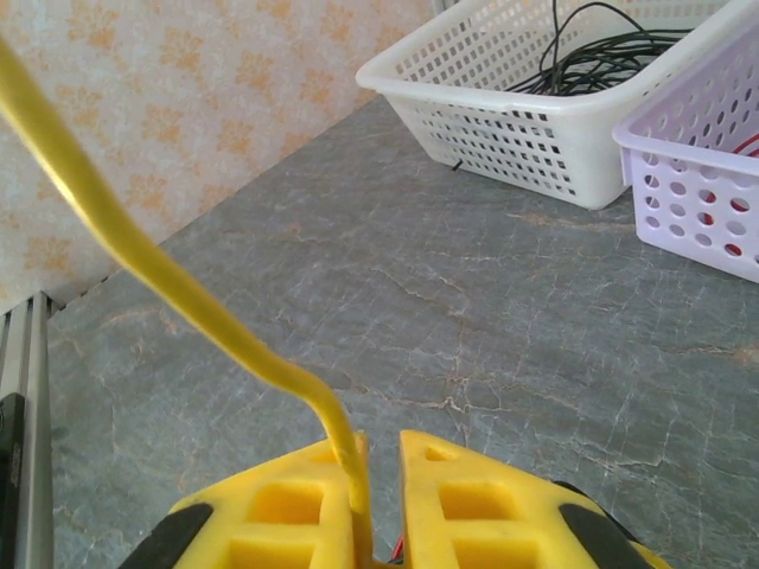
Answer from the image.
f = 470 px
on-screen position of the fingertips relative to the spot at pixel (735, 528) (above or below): above
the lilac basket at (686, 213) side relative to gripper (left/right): right
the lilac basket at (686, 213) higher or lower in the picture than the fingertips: higher
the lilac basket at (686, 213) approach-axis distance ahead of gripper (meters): 0.170
